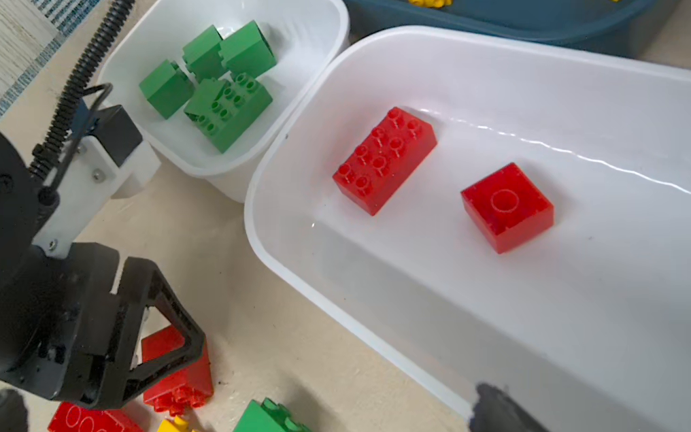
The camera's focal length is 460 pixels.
Prompt: Give me the direct distance from pixel (424, 255) to the legos located at (381, 161). (in cm)
Response: About 6.0 centimetres.

Prompt: Give me the direct distance from pixel (60, 363) to pixel (385, 22). (in cm)
Response: About 27.5 centimetres.

Prompt: Give me the direct distance from pixel (442, 325) to pixel (387, 235). (in cm)
Response: About 6.0 centimetres.

Prompt: Give me the direct distance from pixel (43, 271) to pixel (539, 237). (in cm)
Response: About 25.8 centimetres.

